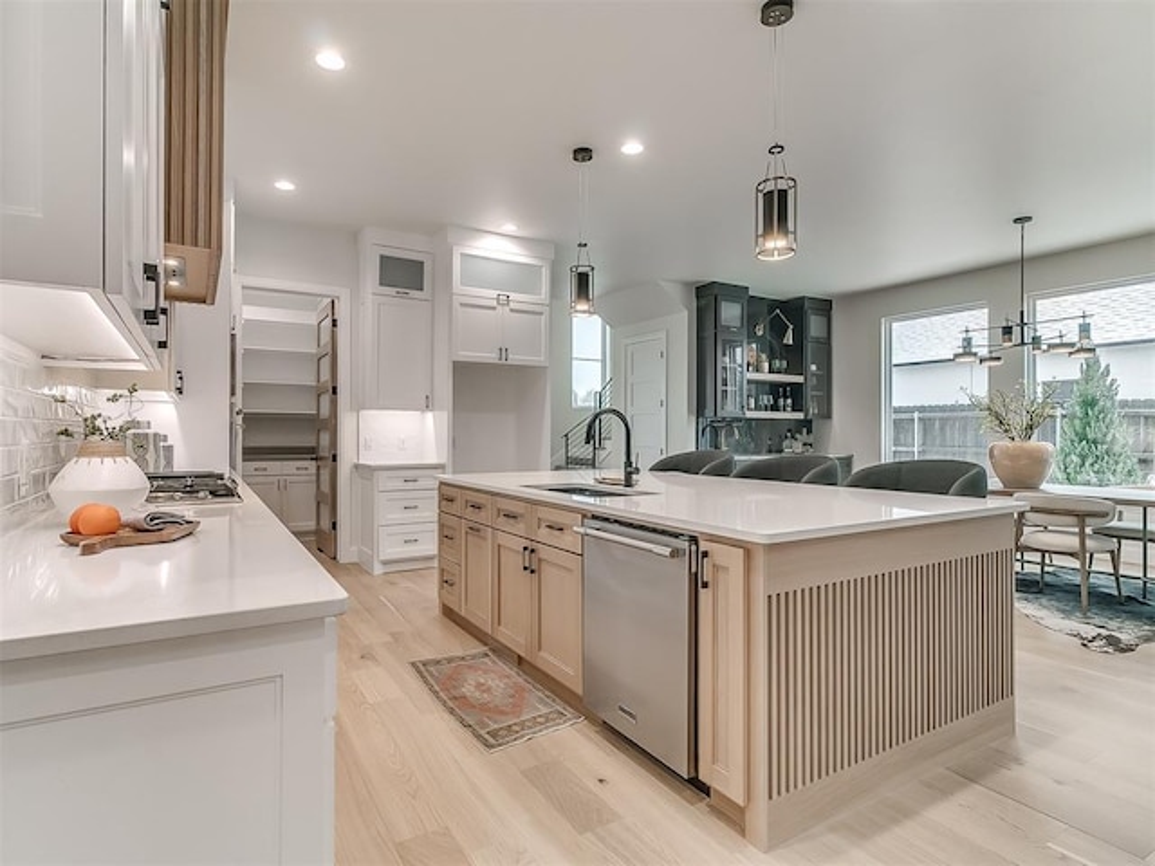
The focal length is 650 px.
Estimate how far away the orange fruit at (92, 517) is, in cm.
137.9
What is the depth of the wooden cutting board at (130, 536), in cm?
137.4
